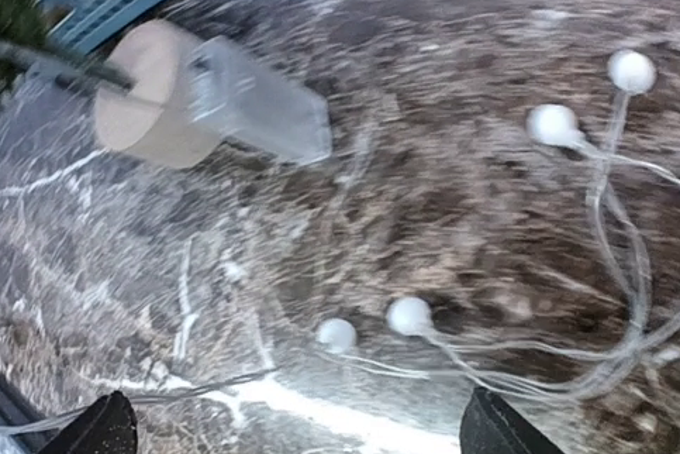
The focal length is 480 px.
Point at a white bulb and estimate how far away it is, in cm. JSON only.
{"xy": [634, 74], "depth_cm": 15.3}
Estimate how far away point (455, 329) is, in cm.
17.8
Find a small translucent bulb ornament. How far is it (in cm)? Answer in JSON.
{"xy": [335, 333], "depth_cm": 20.7}
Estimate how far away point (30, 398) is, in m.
0.358
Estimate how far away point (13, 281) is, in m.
0.408
